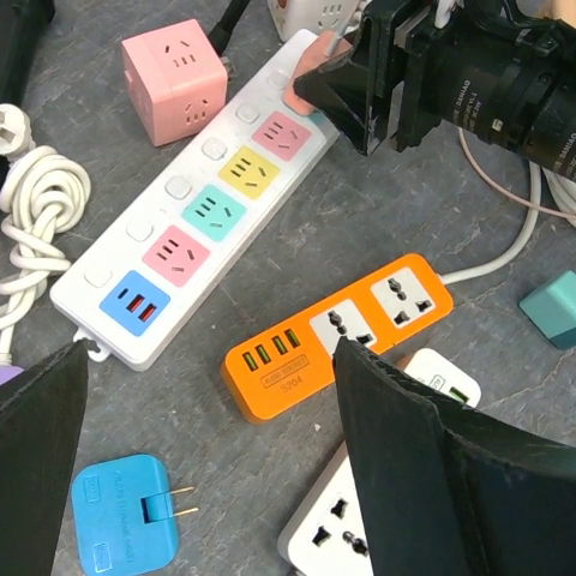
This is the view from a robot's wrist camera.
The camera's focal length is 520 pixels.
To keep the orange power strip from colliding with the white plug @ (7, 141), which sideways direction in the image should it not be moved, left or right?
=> left
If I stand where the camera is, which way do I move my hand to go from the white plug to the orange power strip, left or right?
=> right
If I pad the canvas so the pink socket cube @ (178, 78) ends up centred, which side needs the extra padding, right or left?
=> left
